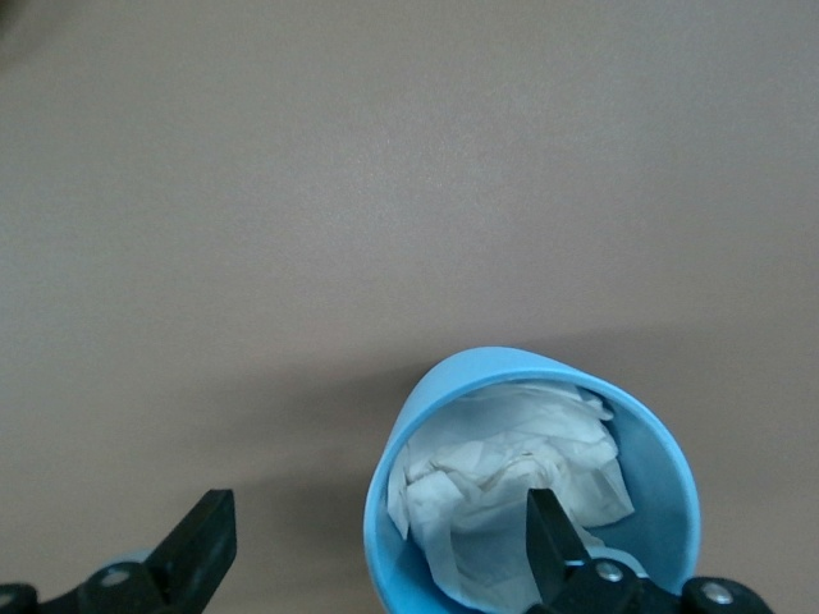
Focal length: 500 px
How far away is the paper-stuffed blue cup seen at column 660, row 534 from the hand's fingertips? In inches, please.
3.3 in
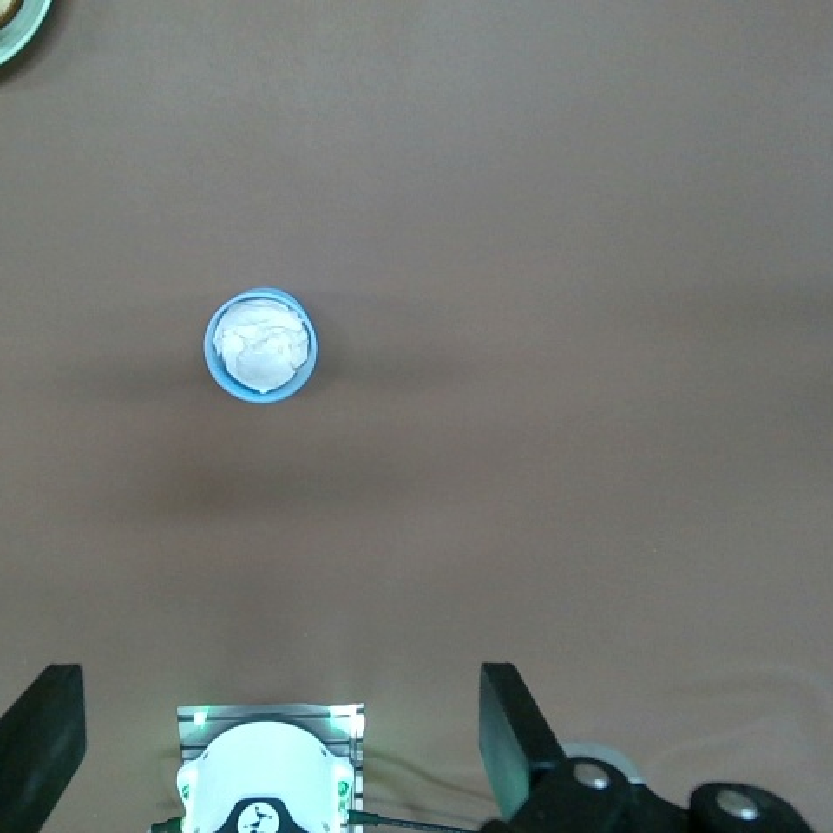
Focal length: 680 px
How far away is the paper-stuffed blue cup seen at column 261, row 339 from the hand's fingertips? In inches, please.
14.1 in
